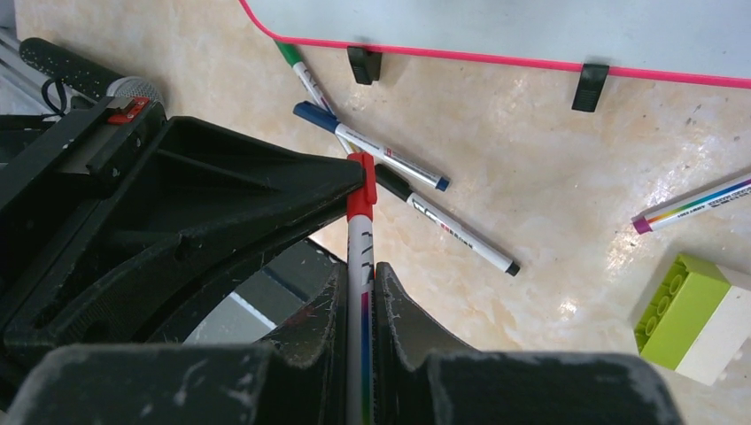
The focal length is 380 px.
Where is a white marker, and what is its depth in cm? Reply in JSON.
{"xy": [308, 111], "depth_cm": 31.3}
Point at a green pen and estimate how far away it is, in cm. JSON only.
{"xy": [288, 49], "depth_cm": 32.2}
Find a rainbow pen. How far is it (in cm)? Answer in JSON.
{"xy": [733, 189], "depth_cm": 21.2}
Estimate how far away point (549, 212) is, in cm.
26.9
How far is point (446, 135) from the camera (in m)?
0.29
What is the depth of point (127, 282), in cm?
9.9
